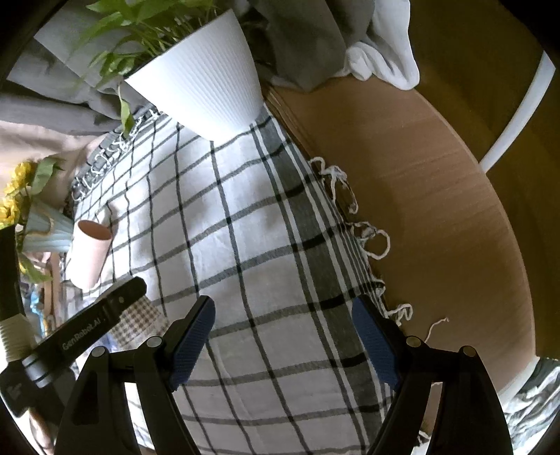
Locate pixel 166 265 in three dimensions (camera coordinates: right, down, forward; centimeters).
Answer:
(-14.5, 3.1, 23.9)

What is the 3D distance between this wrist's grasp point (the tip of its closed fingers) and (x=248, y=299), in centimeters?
8.1

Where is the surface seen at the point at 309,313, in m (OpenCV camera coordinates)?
(0.023, 0.063, 0.180)

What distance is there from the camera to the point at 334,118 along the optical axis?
22.8cm

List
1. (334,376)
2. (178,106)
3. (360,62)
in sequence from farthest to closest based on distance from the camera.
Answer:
(360,62), (178,106), (334,376)

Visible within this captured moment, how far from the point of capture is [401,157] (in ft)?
0.638

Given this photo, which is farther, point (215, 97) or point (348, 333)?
point (215, 97)

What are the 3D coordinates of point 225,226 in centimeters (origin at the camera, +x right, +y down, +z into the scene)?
(-6.2, -1.5, 22.5)

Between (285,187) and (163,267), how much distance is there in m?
0.177

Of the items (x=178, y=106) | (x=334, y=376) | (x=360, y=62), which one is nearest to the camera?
(x=334, y=376)

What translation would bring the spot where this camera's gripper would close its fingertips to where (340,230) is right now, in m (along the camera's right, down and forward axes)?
(0.049, -0.045, 0.056)

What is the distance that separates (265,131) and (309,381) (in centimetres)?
27.6

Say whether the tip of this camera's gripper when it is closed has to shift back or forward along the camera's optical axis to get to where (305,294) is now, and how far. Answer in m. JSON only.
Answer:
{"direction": "forward", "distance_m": 0.056}

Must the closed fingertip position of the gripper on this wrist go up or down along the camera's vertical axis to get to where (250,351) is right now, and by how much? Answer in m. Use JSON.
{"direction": "down", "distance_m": 0.071}

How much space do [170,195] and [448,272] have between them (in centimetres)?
34.1

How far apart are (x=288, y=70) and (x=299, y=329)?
0.321 metres

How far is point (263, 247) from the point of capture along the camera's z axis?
8.15 inches

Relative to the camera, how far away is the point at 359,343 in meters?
0.161

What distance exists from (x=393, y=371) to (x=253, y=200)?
0.199 m

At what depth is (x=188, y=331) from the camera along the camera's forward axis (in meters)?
0.082

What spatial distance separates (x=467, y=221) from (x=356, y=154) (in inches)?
5.52

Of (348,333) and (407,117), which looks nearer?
(348,333)

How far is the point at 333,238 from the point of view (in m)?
0.185

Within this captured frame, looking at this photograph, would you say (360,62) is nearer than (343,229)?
No

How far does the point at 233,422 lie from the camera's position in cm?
17.0

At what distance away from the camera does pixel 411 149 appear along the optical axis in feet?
0.633

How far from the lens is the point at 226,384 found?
0.184 metres
